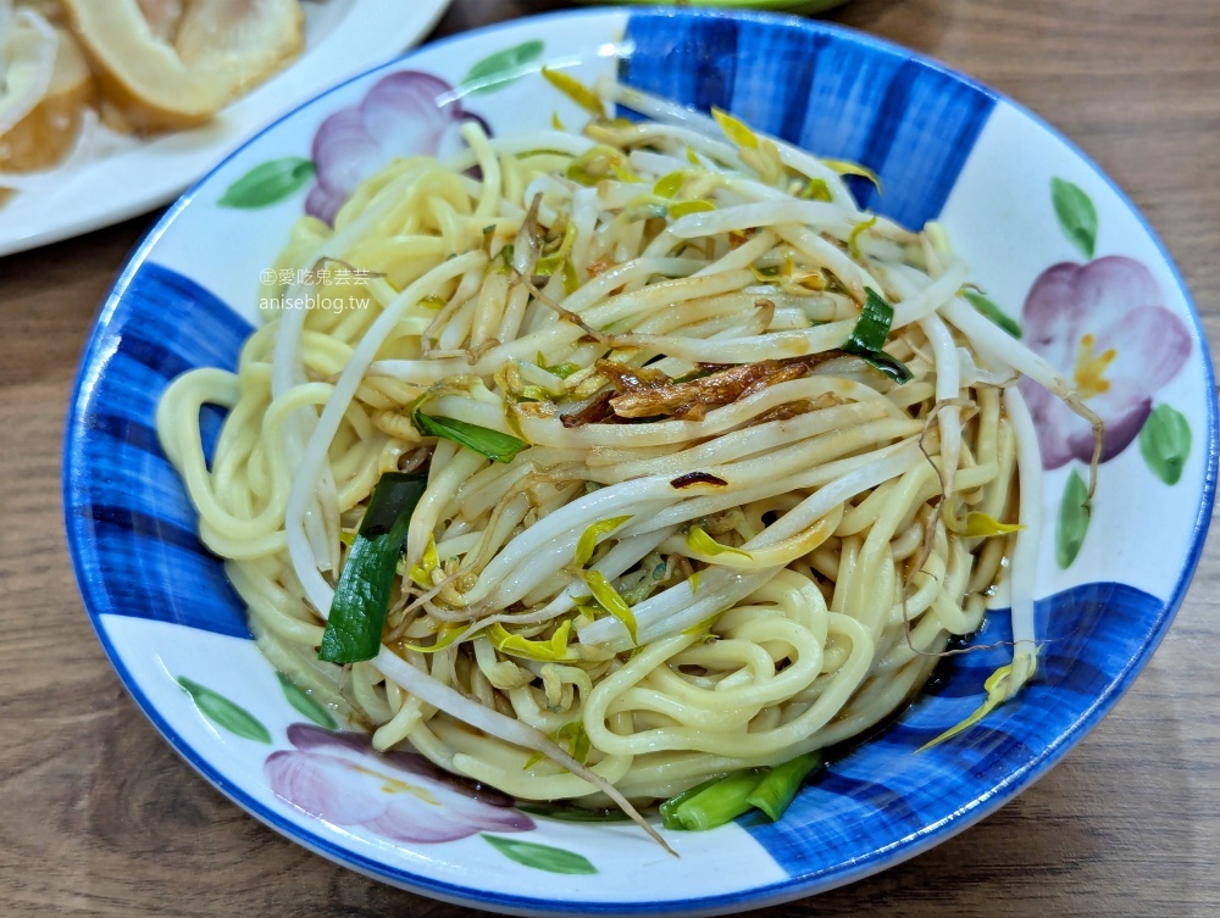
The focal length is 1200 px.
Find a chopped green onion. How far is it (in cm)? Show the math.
Position in the image: (371, 569)
Opposite edges: (339, 662), (403, 474)
Span in the image = √((403 − 339)² + (662 − 474)²) = 199 px
Actual span ≈ 3.5 cm
Distance = focal length × actual span / span in the image = 1200 × 3.5 / 199 = 21.1 cm
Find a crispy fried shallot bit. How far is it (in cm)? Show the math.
Position in the image: (703, 388)
Opposite edges: (610, 400), (839, 354)
Span in the image = √((839 − 610)² + (400 − 354)²) = 234 px
Actual span ≈ 4.0 cm
Distance = focal length × actual span / span in the image = 1200 × 4.0 / 234 = 20.5 cm
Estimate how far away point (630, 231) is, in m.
0.24
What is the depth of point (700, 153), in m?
0.27
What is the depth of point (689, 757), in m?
0.21
